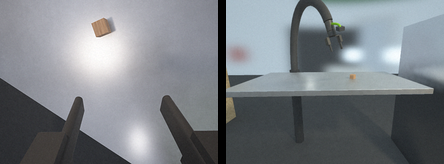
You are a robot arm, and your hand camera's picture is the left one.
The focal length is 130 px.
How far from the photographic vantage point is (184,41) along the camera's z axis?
0.873ft

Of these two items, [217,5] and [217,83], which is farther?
[217,83]

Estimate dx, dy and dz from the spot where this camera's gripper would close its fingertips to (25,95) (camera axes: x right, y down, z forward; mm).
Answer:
(-980, 130, 1337)

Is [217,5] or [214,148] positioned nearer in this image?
[214,148]

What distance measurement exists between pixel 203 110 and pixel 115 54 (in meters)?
0.249

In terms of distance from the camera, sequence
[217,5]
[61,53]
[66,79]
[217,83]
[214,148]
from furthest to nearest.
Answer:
1. [66,79]
2. [61,53]
3. [217,83]
4. [217,5]
5. [214,148]

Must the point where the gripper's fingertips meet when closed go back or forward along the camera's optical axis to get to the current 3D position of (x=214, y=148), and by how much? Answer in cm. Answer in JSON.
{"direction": "back", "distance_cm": 6.1}

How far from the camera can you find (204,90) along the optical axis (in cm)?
28.5

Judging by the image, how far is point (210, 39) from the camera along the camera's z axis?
0.254m

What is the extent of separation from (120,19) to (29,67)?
0.307m

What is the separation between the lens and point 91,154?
4.933ft

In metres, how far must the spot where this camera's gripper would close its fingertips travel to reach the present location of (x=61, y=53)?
0.279

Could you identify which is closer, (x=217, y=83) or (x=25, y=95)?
(x=217, y=83)

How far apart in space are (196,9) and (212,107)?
218 mm

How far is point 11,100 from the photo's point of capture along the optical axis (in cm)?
156.0

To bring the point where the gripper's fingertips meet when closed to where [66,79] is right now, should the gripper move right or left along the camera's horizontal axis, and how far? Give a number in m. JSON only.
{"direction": "left", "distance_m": 0.139}

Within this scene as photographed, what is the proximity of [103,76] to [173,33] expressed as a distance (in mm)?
186

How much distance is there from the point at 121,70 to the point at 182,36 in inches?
5.82

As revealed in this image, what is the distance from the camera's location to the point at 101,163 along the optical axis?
1.504 m

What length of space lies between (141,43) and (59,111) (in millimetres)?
326

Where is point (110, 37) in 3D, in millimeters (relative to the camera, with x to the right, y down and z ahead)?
(4, -107, 301)

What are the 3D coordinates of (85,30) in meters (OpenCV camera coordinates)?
(-0.057, -0.125, 0.311)

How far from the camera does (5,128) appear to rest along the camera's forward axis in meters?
1.769

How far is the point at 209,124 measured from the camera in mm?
306

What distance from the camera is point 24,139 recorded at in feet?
5.708

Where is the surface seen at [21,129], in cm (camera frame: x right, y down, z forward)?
(-115.8, 63.2, 168.3)

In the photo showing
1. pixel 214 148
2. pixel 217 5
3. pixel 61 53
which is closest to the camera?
pixel 214 148
